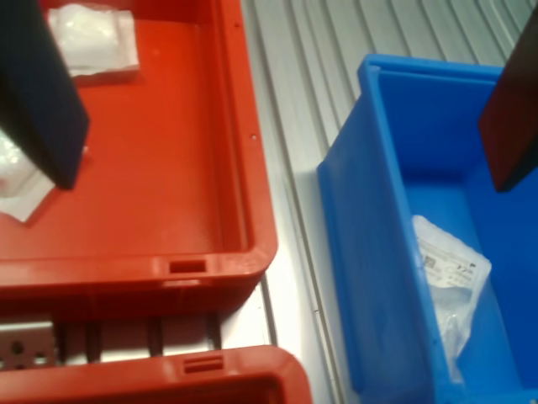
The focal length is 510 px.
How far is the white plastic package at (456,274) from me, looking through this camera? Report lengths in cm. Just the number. 38.7
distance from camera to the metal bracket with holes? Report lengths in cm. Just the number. 30.0
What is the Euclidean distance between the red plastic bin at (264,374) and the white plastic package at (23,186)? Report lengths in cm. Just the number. 22.1
